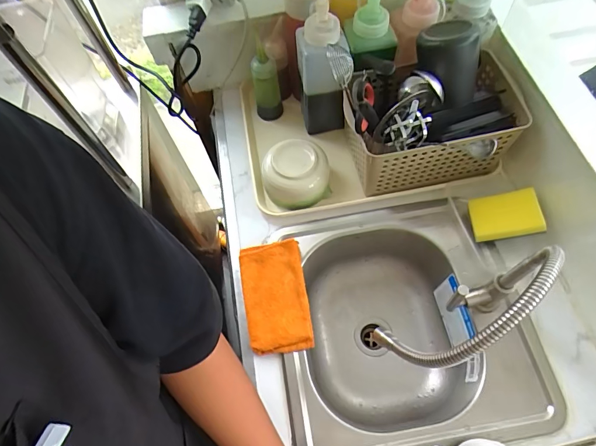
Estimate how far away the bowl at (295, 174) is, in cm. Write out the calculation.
Edges: (295, 139), (295, 209)
True size ≈ 12.7 cm
Apparent size = 209 − 139 = 70 px
Focal length ≈ 380 px
Depth = focal length × true size ÷ apparent size = 380 × 12.7 ÷ 70 = 68.9 cm
